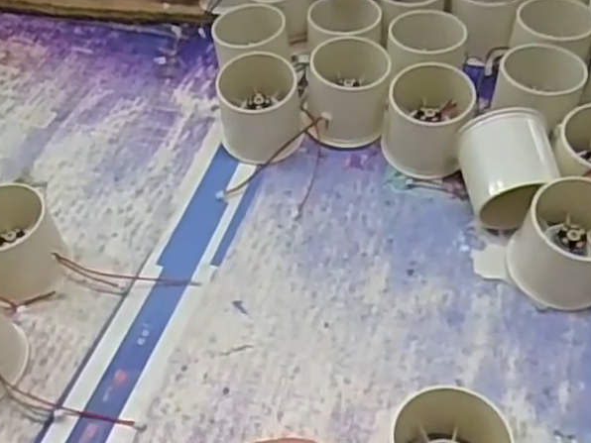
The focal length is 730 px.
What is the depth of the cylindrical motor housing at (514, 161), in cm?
42.1
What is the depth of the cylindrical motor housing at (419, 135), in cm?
46.1
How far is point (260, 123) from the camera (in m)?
0.447
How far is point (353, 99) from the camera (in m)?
0.452
